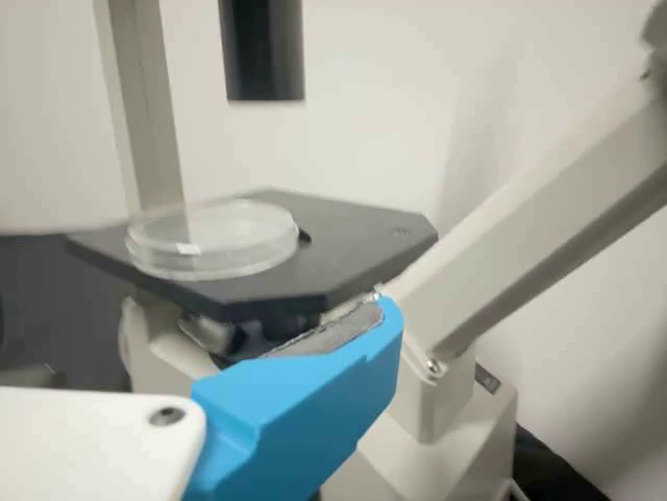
1. how far behind point x=497, y=435, depth-wise, is point x=424, y=147, in centimeters?
18.8 cm.
2. What distance is there between point x=97, y=278 and the stage at x=354, y=245, in centimeters?
58.1 cm.
3. how far away is the stage at x=354, y=245 from the camera in this shot
I need it in centimeters.
26.1 cm.
4. Estimate depth: point x=601, y=220. I need it in centimeters.
16.6 cm.
5. Calculate the distance from point x=497, y=435 to point x=238, y=342. I need it in centimeters.
15.7 cm.
